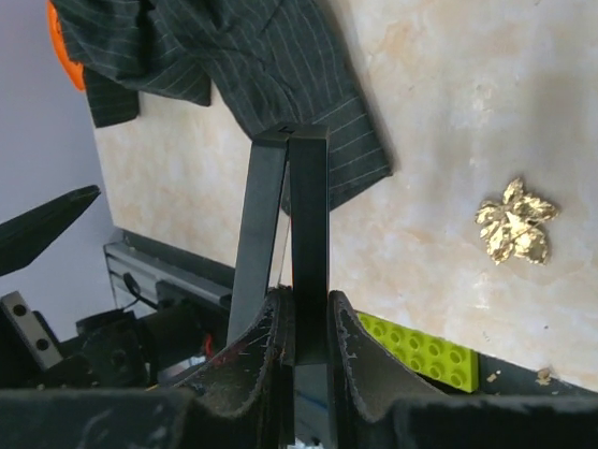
From the camera, how far is the spot at pixel <43, 237>? In m, please. Format: JSON
Answer:
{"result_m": 0.193}
Tell me the distance between the camera and the spot at pixel <88, 241>. In m, please. Format: JSON
Answer:
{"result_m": 0.761}
What is the depth value of the spot at pixel <534, 193>? In m, please. Format: JSON
Answer:
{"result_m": 0.218}
Check whether the distance from the camera to the spot at pixel <378, 20> exceeds 0.5 m. Format: JSON
Answer:
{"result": false}
How much distance separates the camera from the spot at pixel <160, 182>? In m, please. Format: JSON
Answer:
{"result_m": 0.545}
How far would I have to move to get from the spot at pixel <534, 193> to the spot at pixel <88, 241> in a straight line? In m, please. Format: JSON
Answer:
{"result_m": 0.706}
